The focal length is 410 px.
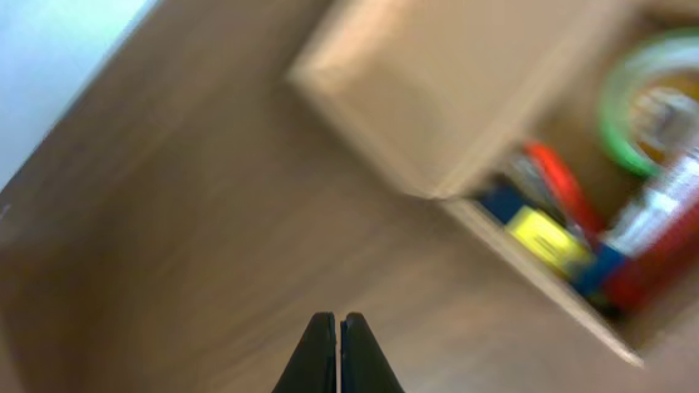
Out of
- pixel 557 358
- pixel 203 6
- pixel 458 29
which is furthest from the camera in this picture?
pixel 203 6

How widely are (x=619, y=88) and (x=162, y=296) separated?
50.3 cm

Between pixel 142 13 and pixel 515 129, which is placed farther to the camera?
pixel 142 13

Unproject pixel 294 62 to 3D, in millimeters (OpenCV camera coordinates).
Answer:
(-56, -135, 407)

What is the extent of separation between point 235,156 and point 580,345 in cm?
36.1

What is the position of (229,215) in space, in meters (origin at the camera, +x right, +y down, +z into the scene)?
(-0.131, 0.020, 0.443)

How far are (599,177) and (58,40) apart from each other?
0.576 meters

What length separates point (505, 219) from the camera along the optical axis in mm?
313

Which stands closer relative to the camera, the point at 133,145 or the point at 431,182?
the point at 431,182

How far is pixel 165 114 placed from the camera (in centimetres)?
47.8

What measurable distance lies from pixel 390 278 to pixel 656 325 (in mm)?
197

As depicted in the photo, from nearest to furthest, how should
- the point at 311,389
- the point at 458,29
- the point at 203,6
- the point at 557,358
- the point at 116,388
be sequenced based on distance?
the point at 311,389
the point at 458,29
the point at 557,358
the point at 203,6
the point at 116,388

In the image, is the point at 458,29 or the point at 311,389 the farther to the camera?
the point at 458,29

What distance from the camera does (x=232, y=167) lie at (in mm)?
439

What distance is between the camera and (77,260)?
0.547 m

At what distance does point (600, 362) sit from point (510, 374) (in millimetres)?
67

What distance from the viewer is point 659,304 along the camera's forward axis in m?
0.274

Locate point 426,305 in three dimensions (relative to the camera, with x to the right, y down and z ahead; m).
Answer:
(0.067, 0.096, 0.360)

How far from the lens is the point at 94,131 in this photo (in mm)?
530

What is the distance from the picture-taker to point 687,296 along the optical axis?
0.281 meters

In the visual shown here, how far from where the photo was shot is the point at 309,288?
1.330 feet

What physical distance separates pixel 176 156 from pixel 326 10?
0.784ft

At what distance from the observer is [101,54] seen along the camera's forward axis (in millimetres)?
512
